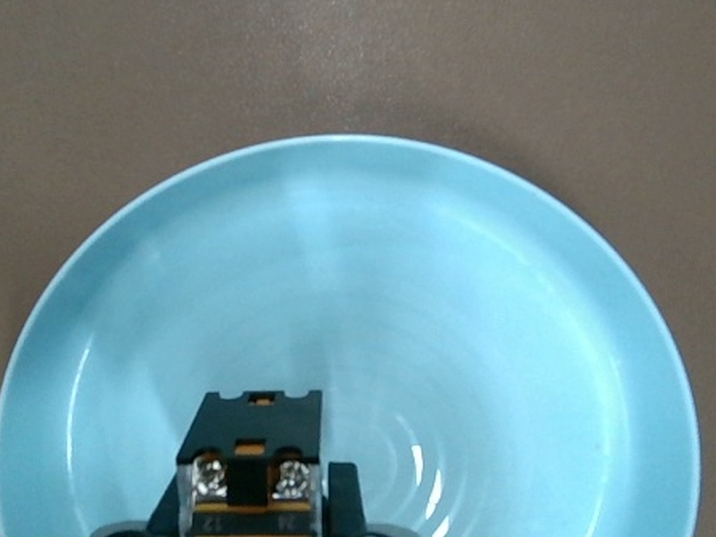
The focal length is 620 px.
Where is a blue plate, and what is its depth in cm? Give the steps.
Location: (494, 361)
Opposite edges: (28, 322), (694, 417)
Apparent size = sqrt((694 - 28)^2 + (417 - 322)^2) = 673 px
Real size ≈ 17.1 cm
Distance = focal length * real size / apparent size = 620 * 17.1 / 673 = 15.8 cm
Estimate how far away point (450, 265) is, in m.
0.168
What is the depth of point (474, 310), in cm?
17.0
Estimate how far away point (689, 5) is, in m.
0.161
